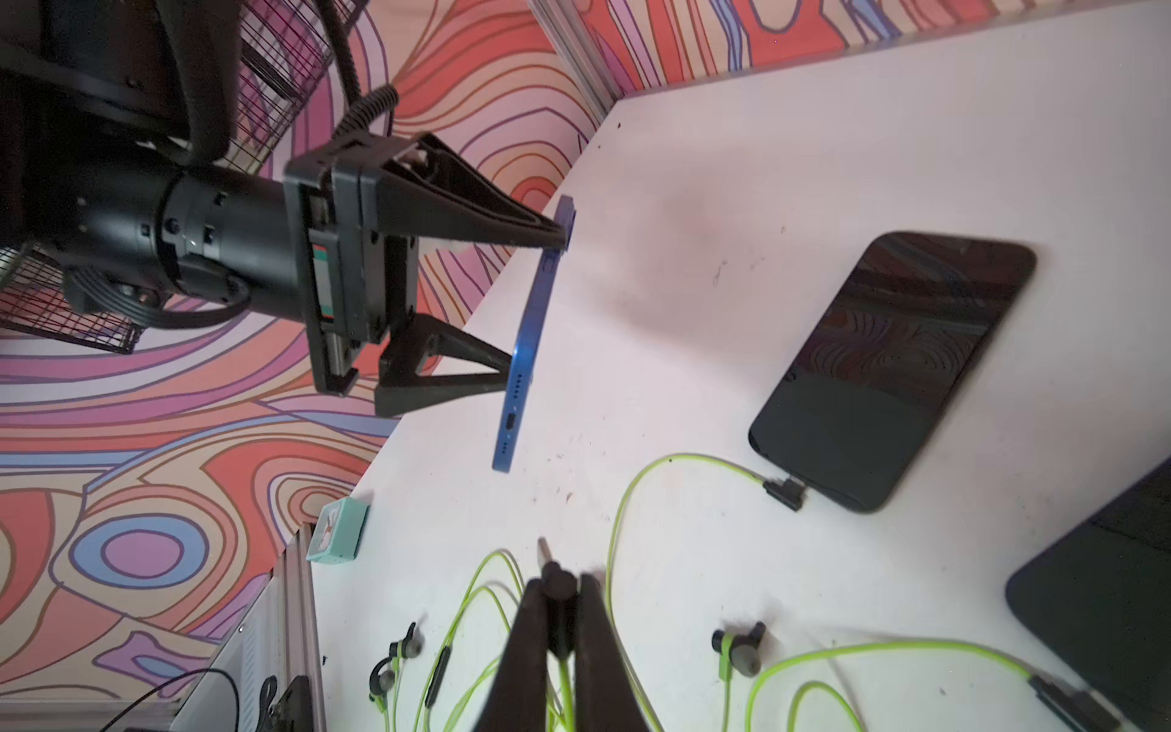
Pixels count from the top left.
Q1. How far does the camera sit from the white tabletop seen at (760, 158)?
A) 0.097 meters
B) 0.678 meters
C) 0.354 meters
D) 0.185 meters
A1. C)

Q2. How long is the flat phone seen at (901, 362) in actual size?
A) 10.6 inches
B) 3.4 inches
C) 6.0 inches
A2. C)

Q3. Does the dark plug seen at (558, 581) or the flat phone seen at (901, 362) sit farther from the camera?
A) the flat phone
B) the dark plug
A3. A)

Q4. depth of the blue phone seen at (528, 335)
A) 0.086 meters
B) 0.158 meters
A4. B)

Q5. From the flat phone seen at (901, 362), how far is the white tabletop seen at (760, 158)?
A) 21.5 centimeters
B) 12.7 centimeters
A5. A)

